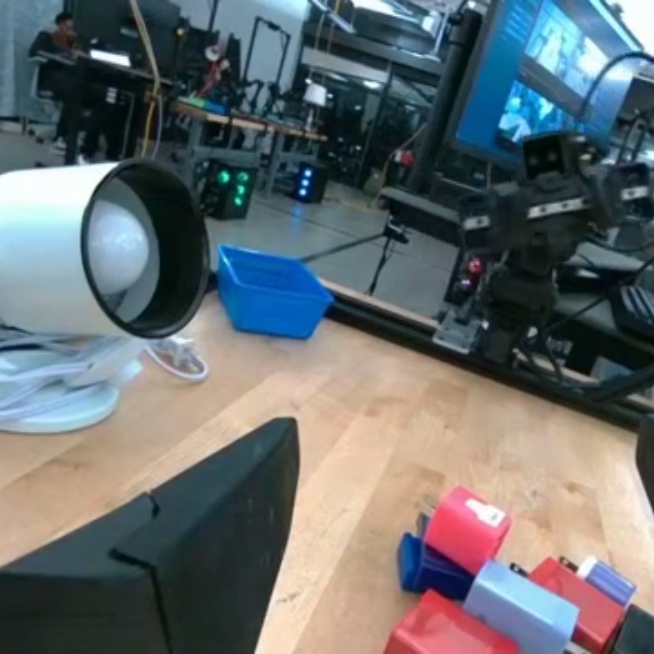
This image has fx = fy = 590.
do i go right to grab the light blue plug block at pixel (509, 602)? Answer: yes
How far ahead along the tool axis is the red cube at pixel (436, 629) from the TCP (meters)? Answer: 0.127 m
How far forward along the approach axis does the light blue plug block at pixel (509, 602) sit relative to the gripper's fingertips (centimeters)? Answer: 14.2 cm
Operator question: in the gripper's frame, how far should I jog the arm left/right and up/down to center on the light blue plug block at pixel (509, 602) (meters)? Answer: 0.040 m to the right / 0.179 m down
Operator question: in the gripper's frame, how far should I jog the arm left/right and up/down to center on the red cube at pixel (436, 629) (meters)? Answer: 0.002 m to the right / 0.182 m down
